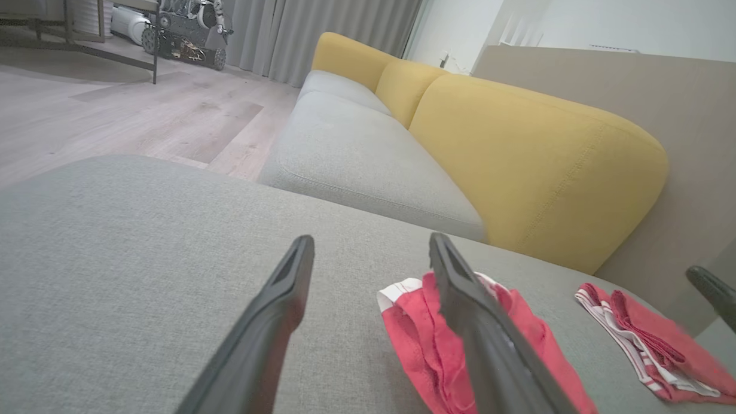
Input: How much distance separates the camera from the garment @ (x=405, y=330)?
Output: about 21.0 centimeters
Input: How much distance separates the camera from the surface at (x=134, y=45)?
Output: about 259.9 centimeters
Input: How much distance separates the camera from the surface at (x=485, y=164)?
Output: about 88.7 centimeters
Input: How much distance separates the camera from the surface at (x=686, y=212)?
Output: about 64.2 centimeters
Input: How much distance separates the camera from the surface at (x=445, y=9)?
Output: about 246.1 centimeters
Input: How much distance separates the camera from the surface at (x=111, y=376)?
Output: about 16.6 centimeters
